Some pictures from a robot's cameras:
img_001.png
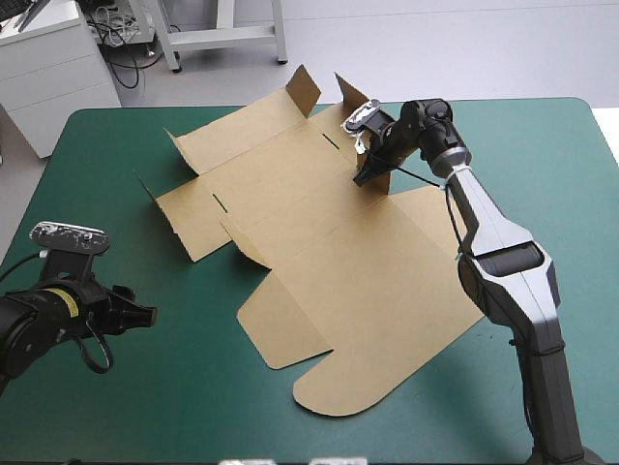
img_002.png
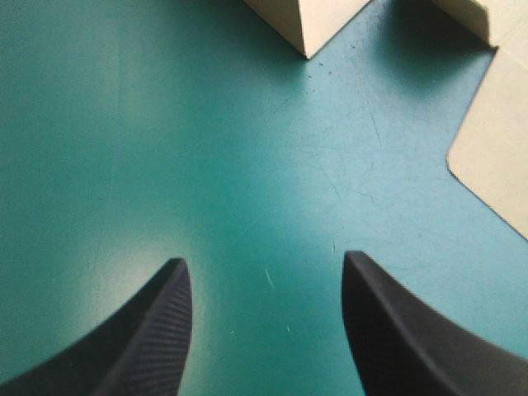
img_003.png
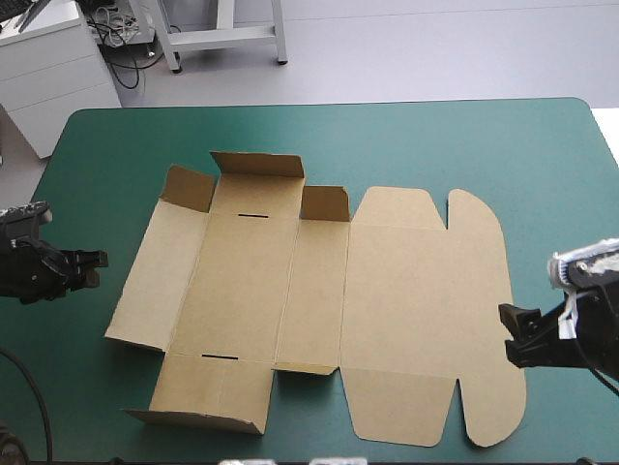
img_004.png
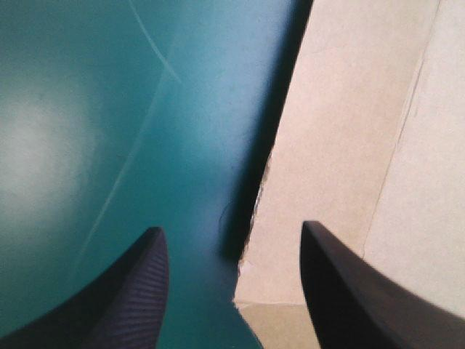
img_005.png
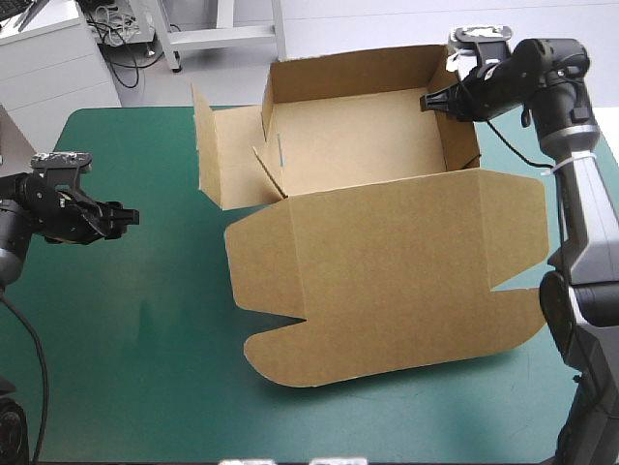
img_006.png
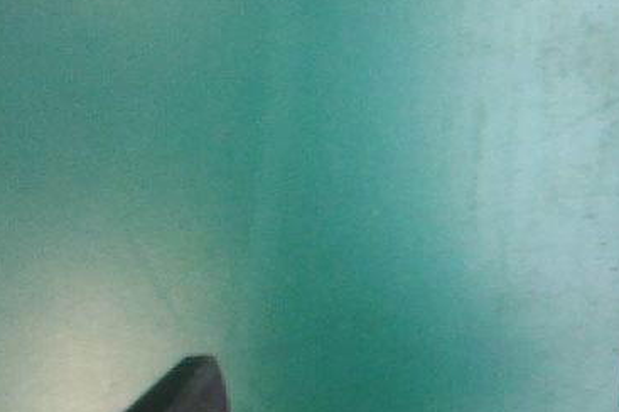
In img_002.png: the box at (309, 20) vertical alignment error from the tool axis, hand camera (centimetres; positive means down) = -7.4
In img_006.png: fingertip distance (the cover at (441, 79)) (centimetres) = 16.5
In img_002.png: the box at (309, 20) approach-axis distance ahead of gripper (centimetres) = 21.8
